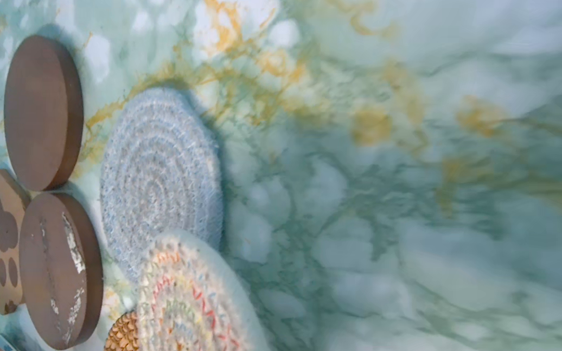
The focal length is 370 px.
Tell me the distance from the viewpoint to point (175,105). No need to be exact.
7 in
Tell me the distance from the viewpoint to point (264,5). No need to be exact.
6 in
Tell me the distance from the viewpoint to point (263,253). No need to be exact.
6 in
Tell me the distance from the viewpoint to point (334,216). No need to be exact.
6 in
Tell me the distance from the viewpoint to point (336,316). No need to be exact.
6 in
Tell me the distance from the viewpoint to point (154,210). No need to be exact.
8 in
